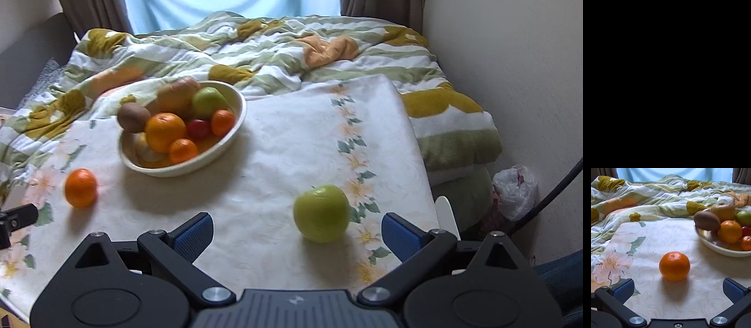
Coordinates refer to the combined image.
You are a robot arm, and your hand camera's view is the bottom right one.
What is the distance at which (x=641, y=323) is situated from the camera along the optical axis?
0.196 ft

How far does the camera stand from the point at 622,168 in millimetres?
1355

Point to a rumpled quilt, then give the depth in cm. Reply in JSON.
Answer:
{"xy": [602, 213], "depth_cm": 84.9}

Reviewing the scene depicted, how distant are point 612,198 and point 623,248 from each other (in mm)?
665

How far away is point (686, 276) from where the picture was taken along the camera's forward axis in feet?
0.865

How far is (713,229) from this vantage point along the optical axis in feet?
0.975

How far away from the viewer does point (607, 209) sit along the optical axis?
842 mm

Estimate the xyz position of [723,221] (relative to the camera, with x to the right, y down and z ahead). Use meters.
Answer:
(0.131, -0.066, 0.330)

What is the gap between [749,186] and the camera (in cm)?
107.9

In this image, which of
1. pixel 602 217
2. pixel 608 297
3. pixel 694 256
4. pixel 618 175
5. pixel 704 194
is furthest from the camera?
pixel 618 175

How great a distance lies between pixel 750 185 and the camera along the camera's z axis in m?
1.211

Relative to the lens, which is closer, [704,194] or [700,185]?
[704,194]

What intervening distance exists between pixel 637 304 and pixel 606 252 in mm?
168

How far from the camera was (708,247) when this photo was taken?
0.313m

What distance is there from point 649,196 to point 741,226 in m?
0.742

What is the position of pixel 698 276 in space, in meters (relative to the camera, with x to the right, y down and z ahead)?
(0.052, 0.053, 0.261)

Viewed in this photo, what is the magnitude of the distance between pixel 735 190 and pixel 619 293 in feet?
3.839

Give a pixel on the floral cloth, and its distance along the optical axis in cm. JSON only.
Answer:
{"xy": [716, 295], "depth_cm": 22.7}

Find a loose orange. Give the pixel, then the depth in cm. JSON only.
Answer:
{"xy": [674, 266], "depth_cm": 23.8}

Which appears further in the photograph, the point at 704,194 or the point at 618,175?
the point at 618,175
